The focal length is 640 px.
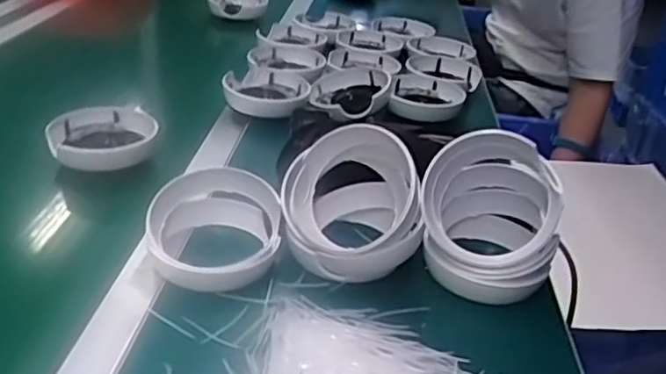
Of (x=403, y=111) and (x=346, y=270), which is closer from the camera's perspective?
(x=346, y=270)

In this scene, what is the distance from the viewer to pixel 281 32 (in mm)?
1114

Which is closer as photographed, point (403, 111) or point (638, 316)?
point (403, 111)

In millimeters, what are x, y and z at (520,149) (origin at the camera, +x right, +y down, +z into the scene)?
(167, -33, 567)

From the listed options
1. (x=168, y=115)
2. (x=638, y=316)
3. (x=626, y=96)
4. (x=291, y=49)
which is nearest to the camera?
(x=291, y=49)

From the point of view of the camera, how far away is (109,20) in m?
1.417

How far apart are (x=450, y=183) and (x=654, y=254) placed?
2.952 ft

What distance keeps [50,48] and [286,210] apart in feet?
3.495

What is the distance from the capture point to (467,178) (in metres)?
0.625

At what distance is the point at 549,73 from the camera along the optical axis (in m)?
1.400

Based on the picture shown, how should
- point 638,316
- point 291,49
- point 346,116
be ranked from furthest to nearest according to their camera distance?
point 638,316, point 291,49, point 346,116

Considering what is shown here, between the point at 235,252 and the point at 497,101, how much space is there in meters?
0.934

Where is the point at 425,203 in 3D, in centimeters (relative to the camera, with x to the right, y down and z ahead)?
(8.3, 1.5, 57.0)

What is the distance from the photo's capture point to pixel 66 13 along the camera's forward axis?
52.50 inches

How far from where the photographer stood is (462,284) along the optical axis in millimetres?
560

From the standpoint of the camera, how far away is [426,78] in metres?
0.959

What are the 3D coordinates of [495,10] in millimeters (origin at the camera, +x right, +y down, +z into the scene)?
(374, -406, 1468)

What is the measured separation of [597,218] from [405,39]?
20.71 inches

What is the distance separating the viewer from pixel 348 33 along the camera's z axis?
1.088m

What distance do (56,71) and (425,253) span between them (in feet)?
3.864

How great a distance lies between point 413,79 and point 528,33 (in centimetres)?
54.7

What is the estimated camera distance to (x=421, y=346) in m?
0.508

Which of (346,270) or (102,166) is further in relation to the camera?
(102,166)
